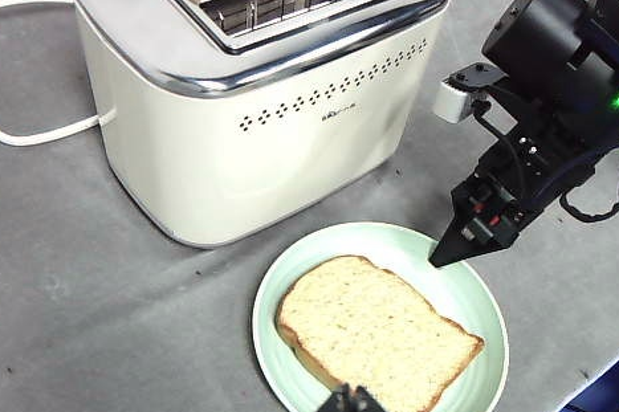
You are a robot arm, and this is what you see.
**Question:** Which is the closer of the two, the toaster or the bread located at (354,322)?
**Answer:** Between the toaster and the bread located at (354,322), the one that comes first in depth is the toaster.

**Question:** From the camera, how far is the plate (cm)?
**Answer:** The distance between the lens and the plate is 50.7 cm.

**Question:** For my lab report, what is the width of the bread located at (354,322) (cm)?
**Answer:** To fit around the bread located at (354,322), the fingers should spread 14.0 cm.

